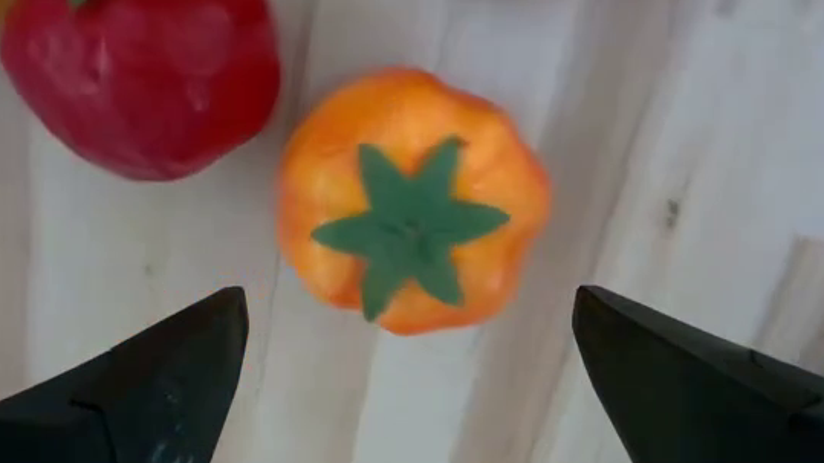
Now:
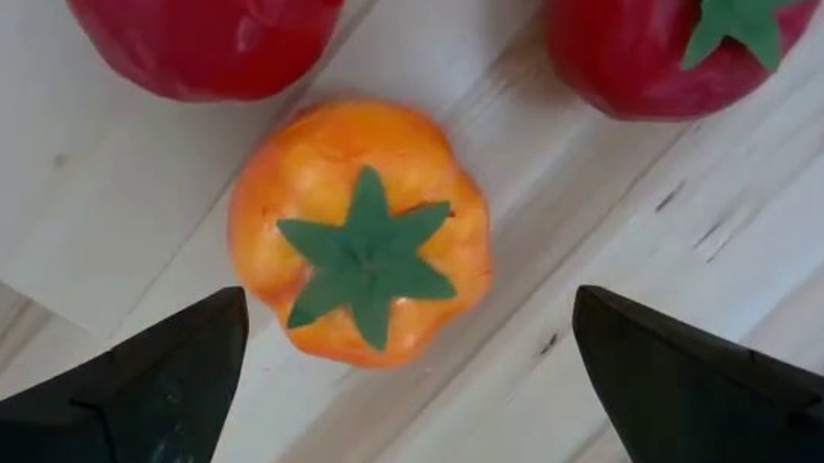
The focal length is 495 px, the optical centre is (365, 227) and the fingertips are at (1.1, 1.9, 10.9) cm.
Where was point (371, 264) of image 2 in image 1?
[415, 229]
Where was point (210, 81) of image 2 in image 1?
[195, 147]
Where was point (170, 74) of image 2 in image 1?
[160, 159]
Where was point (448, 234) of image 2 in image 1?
[472, 164]
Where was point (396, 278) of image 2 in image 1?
[444, 231]
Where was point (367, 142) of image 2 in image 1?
[355, 123]
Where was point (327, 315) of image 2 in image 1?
[398, 294]
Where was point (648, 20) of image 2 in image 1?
out of view
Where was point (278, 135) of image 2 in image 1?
[284, 158]
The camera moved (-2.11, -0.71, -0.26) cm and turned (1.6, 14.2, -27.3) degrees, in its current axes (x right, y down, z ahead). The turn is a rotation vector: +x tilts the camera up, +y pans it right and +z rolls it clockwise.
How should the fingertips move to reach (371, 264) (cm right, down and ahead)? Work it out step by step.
Same point in image 1: (415, 229)
Lens distortion: small
Corrected for the turn = (415, 229) rotated by (-1.6, -14.2, 27.3) degrees = (286, 236)
Disparity in x = 286 − 371 = -85 px
Pixels from centre = 286 − 365 = -79 px
Depth = (focal length × move right − pixels from centre × move ahead) ÷ disparity = (495 × (-2.11) − (-79) × (-0.26)) ÷ (-85) = (-1044.45 − 20.54) ÷ (-85) = -1064.99 ÷ (-85) = 12.5 cm
Right of the camera = (x − centre x) × depth ÷ focal length = (371 − 365) × 12.5 ÷ 495 = 0.2 cm
Down from the camera = (y − centre y) × depth ÷ focal length = (264 − 227) × 12.5 ÷ 495 = 0.9 cm
Offset = (right, down, depth) − fingertips = (0.2, 0.9, 12.5) − (1.1, 1.9, 10.9) = (-0.9, -1.0, 1.6) cm
If I closed now, would that point be between the fingertips? no
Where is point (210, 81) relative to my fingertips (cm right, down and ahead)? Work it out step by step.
Same point in image 1: (195, 147)
Lens distortion: small
Corrected for the turn = (195, 147) rotated by (-1.6, -14.2, 27.3) degrees = (111, 45)
Disparity in x = 111 − 210 = -99 px
Pixels from centre = 111 − 365 = -254 px
Depth = (focal length × move right − pixels from centre × move ahead) ÷ disparity = (495 × (-2.11) − (-254) × (-0.26)) ÷ (-99) = (-1044.45 − 66.04) ÷ (-99) = -1110.49 ÷ (-99) = 11.2 cm
Right of the camera = (x − centre x) × depth ÷ focal length = (210 − 365) × 11.2 ÷ 495 = -3.5 cm
Down from the camera = (y − centre y) × depth ÷ focal length = (81 − 227) × 11.2 ÷ 495 = -3.3 cm
Offset = (right, down, depth) − fingertips = (-3.5, -3.3, 11.2) − (1.1, 1.9, 10.9) = (-4.6, -5.2, 0.3) cm
If I closed now, would that point be between the fingertips? no
